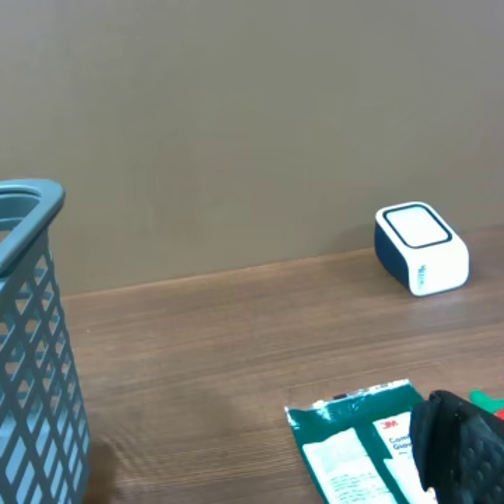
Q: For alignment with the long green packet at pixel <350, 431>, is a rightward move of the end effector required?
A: Yes
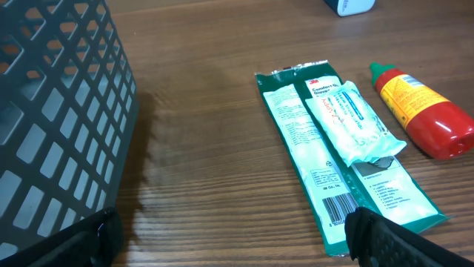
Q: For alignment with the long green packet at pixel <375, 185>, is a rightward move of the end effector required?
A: Yes
